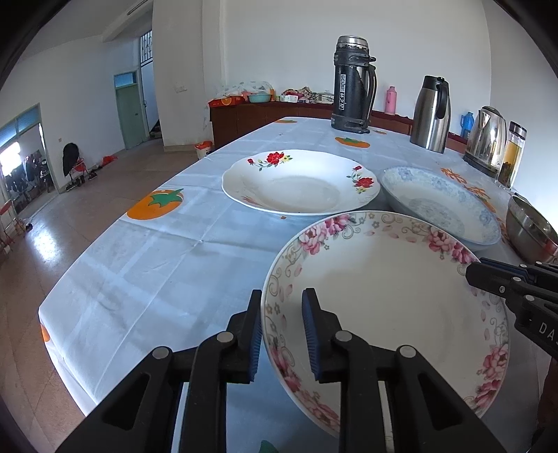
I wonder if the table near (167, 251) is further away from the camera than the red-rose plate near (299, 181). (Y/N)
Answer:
N
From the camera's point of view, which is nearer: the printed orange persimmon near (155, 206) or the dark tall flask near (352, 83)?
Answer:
printed orange persimmon
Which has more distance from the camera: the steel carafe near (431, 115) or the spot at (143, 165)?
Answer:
spot at (143, 165)
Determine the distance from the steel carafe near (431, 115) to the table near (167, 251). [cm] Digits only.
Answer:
74.4
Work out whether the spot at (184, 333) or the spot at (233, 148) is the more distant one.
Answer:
spot at (233, 148)
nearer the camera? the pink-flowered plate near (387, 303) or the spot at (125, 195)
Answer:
pink-flowered plate near (387, 303)
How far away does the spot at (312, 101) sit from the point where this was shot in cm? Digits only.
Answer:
209.4
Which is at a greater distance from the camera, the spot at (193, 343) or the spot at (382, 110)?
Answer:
spot at (382, 110)
